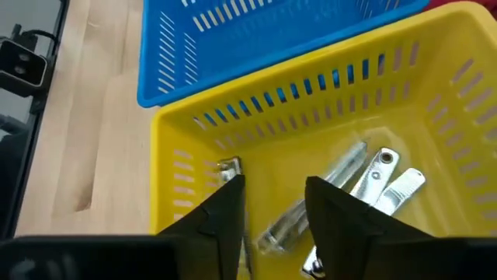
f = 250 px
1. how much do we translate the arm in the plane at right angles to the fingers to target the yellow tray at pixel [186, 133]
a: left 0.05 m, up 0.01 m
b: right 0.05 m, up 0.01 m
a: left 0.05 m, up 0.01 m
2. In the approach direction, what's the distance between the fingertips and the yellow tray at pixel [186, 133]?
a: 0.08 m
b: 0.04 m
b: 0.04 m
